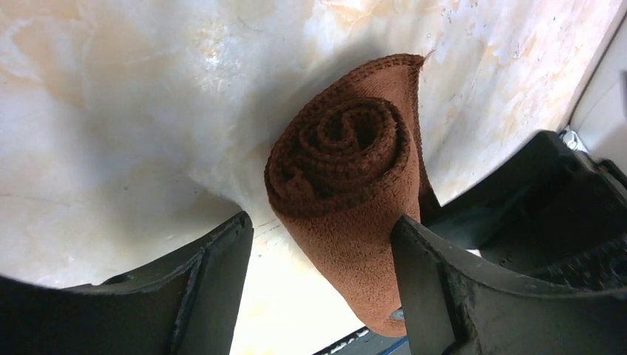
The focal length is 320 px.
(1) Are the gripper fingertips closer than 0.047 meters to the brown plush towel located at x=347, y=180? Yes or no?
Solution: yes
